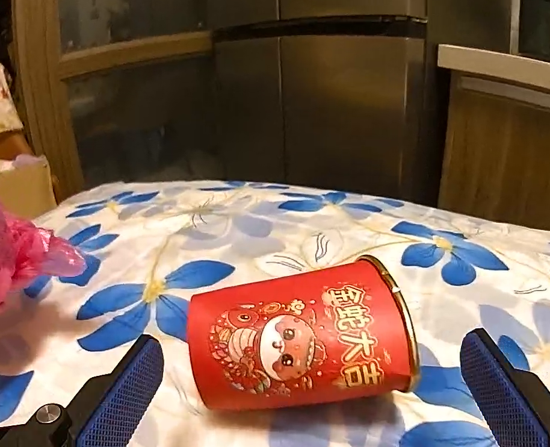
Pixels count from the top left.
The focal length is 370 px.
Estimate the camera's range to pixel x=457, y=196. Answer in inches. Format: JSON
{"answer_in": 29.8}
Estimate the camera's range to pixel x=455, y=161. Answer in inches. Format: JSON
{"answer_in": 28.9}
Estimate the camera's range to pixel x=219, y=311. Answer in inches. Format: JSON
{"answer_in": 5.5}
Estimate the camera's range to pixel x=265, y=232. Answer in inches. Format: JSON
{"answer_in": 11.7}
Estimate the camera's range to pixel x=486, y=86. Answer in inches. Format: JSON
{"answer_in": 24.0}
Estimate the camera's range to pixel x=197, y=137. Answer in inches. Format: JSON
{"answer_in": 49.0}
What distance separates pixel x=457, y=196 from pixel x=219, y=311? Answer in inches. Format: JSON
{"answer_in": 29.9}
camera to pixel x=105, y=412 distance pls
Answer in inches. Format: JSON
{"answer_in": 2.9}
